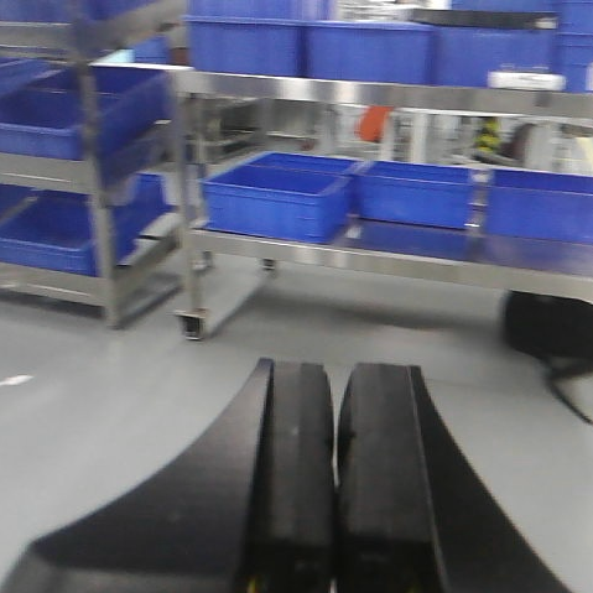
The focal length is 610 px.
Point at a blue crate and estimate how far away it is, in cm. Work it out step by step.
Location: (253, 201)
Edge pixels: (204, 194), (347, 211)
Span in pixels = √((347 − 204)² + (211 − 194)²) = 144 px
True span ≈ 47.4 cm
Depth = focal length × true span / span in pixels = 610 × 47.4 / 144 = 200.8 cm
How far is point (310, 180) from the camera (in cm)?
222.0
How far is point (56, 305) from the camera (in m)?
2.291
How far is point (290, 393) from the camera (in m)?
0.107
